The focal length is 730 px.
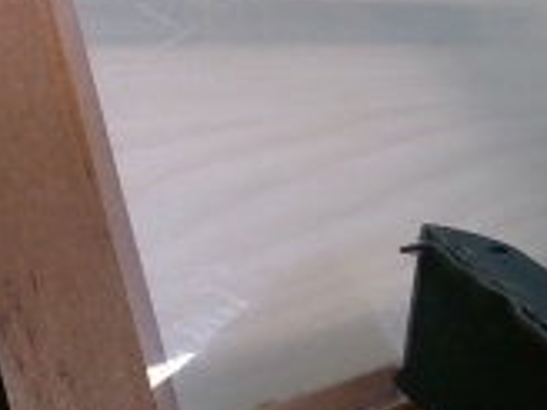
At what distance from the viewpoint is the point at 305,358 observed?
17.1cm

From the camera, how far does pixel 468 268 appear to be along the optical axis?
0.09 meters

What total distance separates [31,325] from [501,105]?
248 millimetres

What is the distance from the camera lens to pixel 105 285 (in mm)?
75

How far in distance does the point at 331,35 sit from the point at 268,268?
103 mm

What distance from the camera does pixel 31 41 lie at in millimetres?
75

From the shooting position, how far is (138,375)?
0.249 ft

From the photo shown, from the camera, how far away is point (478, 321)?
0.288ft

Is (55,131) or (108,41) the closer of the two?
(55,131)

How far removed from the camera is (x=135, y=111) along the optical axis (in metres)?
0.18

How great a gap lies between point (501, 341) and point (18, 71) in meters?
0.06

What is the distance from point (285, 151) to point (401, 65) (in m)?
0.08

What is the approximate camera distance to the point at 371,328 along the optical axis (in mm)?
188

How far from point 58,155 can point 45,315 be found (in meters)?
0.02

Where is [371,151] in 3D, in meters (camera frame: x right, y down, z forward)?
(0.028, -0.016, 0.228)

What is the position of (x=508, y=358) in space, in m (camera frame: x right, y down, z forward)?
(0.025, 0.017, 0.083)

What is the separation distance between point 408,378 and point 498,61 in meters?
0.23

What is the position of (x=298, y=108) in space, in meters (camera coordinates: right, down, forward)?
(0.006, -0.028, 0.220)

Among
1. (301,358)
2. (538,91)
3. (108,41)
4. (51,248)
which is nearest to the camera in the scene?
(51,248)

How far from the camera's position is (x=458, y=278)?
9.1 centimetres

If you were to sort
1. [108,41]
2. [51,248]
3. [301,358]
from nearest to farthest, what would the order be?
[51,248], [301,358], [108,41]
